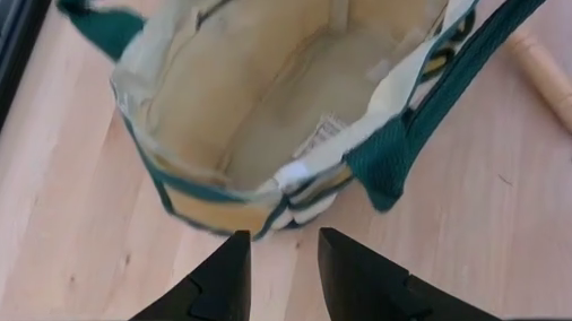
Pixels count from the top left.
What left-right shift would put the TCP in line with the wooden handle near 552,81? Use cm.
right: 20.2 cm

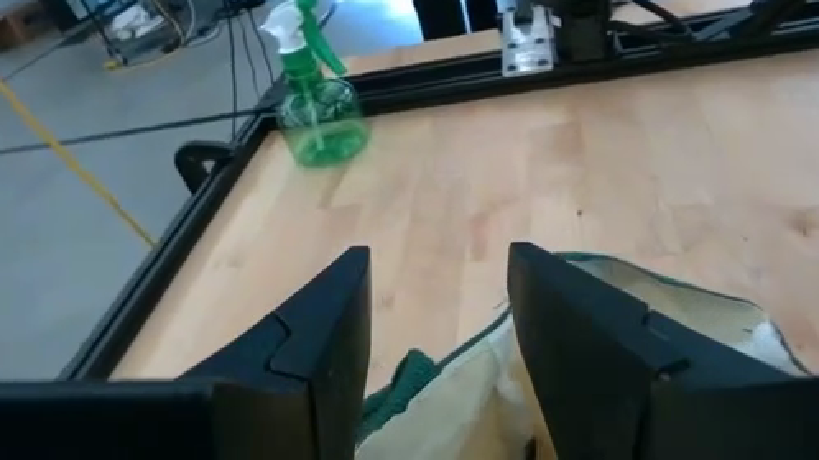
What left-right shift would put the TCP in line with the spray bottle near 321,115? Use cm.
left: 7.6 cm

